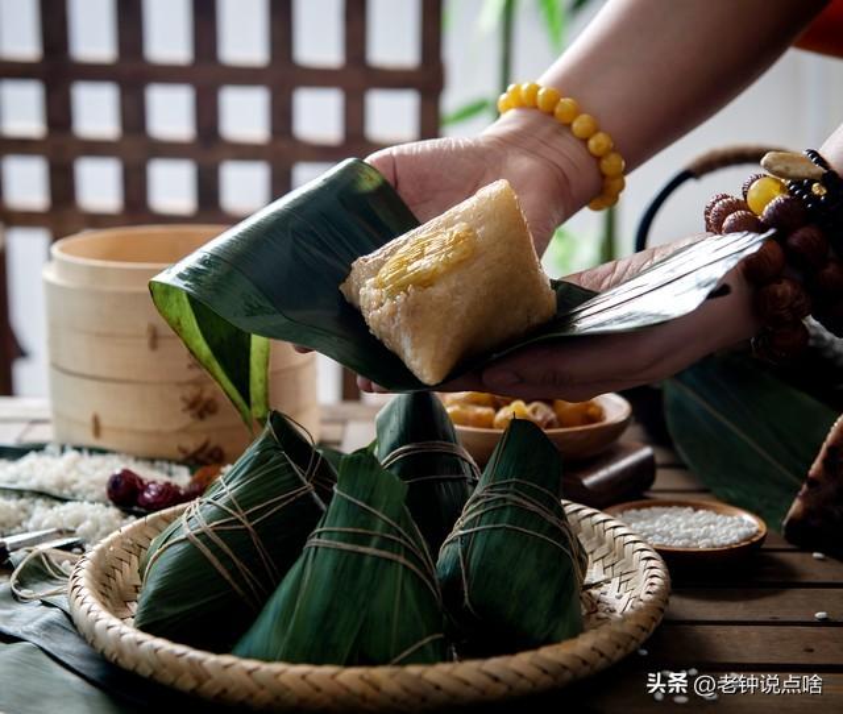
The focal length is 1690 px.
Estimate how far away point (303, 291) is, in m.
0.787
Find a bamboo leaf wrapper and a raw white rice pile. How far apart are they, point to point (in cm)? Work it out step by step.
Bamboo leaf wrapper: at (319, 260), depth ≈ 80.7 cm
Raw white rice pile: at (688, 527), depth ≈ 84.8 cm
Difference in the image plane ≈ 22.5 cm
Depth difference = 84.8 - 80.7 = 4.1 cm
Straight-line distance = √(difference in the image plane² + depth difference²) = √(22.5² + 4.1²) = 22.9 cm
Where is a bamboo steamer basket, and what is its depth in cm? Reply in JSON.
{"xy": [144, 355], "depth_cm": 97.2}
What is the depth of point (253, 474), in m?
0.738
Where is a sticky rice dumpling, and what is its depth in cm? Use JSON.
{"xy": [514, 553], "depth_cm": 70.8}
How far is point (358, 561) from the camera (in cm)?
68.7
